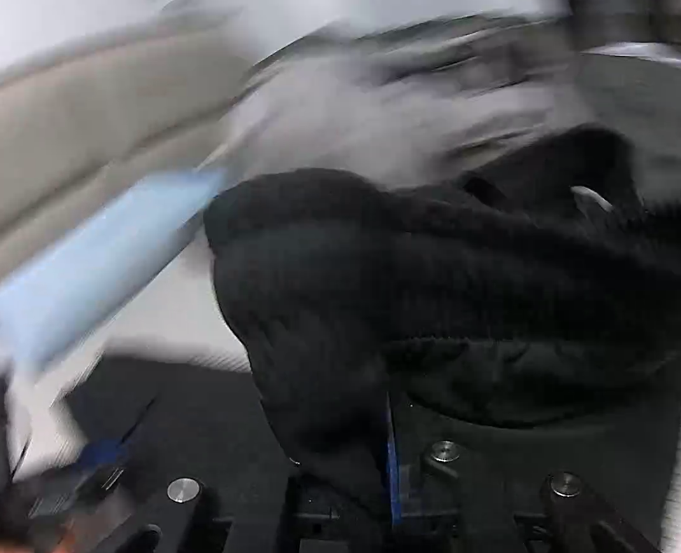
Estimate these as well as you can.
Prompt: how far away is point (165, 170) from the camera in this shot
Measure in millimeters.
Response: Roughly 1439 mm.

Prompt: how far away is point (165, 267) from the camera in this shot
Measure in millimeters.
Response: Roughly 661 mm.

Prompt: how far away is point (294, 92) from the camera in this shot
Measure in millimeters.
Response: Roughly 539 mm.

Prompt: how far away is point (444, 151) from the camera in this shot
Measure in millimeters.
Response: Roughly 713 mm.

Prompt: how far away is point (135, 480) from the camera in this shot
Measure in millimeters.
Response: Roughly 309 mm.

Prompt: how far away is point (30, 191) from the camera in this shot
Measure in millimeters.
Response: Roughly 939 mm.

